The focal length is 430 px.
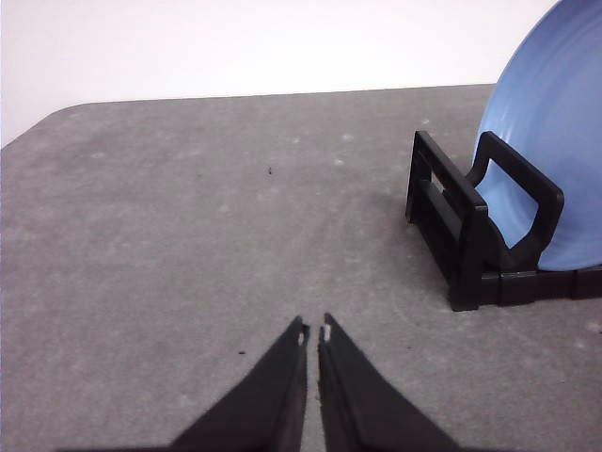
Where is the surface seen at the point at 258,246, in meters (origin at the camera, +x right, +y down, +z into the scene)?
(-0.045, 0.017, 0.351)

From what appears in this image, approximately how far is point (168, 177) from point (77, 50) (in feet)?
1.16

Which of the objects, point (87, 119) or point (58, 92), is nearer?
point (87, 119)

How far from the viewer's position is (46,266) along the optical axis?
33.8cm

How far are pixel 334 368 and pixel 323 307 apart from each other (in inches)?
7.83

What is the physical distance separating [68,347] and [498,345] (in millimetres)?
265

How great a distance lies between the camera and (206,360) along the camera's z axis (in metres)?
0.26

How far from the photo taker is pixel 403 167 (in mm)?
461

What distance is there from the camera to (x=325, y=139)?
53.1 cm

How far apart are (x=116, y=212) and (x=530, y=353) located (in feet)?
1.18

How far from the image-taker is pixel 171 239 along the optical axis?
36.4 centimetres

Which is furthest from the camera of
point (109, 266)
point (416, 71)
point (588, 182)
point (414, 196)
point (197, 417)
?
point (416, 71)

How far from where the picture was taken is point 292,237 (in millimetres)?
359

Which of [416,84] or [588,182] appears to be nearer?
[588,182]

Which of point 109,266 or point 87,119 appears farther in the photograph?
point 87,119

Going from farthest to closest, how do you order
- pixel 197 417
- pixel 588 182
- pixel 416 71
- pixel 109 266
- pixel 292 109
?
pixel 416 71, pixel 292 109, pixel 109 266, pixel 588 182, pixel 197 417

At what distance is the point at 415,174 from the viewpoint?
0.36 metres

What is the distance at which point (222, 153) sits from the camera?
50.9 cm

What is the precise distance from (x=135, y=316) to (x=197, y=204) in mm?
146

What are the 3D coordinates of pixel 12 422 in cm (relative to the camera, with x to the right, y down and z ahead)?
(-16.0, 10.5, 22.7)

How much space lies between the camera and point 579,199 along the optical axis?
0.29 m

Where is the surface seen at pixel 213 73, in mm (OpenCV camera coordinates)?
(-157, -239, 678)

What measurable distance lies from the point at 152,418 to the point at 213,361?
0.04 m
